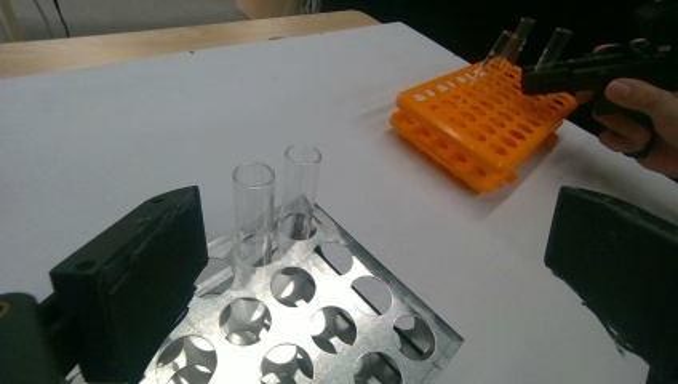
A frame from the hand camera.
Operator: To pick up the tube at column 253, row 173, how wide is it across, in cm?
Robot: 1.4 cm
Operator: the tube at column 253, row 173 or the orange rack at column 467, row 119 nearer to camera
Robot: Should be the tube.
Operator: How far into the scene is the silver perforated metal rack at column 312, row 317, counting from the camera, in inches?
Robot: About 5.3 in.
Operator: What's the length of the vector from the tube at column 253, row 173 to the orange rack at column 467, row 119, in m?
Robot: It comes to 0.280 m.
